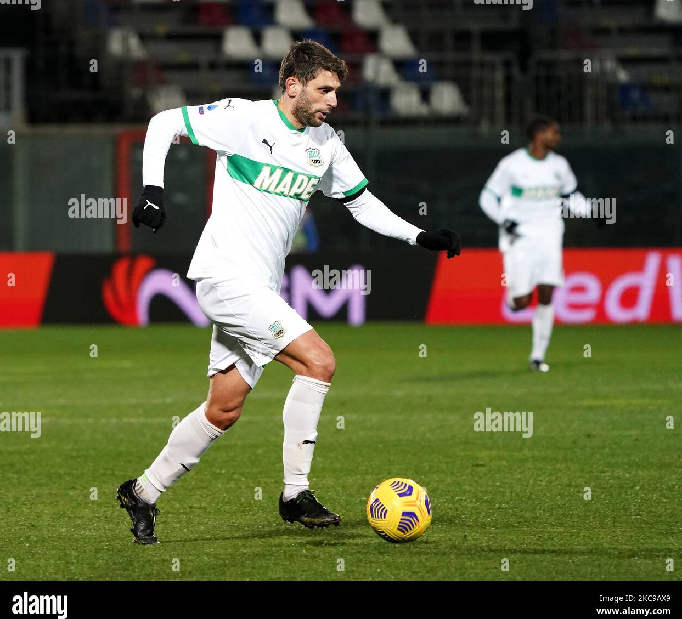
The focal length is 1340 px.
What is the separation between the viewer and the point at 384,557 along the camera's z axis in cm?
517

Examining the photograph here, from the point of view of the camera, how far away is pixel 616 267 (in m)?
17.0

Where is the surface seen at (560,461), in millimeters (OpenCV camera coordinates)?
(1245, 862, 7580)

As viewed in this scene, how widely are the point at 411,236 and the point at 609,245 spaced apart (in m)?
12.1

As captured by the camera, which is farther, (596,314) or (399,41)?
(399,41)

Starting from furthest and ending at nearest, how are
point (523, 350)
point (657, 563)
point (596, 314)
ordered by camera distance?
point (596, 314) → point (523, 350) → point (657, 563)

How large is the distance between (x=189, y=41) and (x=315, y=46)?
1804 centimetres

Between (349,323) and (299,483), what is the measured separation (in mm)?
11840

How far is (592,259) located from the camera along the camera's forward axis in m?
17.0

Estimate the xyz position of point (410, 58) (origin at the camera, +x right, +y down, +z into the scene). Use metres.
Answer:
(1.09, -3.94, 20.96)

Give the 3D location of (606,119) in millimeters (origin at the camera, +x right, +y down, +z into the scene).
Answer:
(3774, -2711, 19008)

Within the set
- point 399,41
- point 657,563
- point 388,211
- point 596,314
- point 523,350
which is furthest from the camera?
point 399,41

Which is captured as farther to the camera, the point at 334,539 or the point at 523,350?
the point at 523,350

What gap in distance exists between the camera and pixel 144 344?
50.6 feet

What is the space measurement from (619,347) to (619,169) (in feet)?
14.4

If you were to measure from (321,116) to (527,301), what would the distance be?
7.61m

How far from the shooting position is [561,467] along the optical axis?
24.2 ft

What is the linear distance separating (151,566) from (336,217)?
44.3 ft

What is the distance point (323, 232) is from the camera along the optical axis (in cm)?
1840

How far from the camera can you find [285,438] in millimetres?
5665

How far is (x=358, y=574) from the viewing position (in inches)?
190

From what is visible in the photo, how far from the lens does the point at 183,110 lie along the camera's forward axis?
18.5 feet

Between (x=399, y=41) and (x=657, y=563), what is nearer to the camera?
(x=657, y=563)
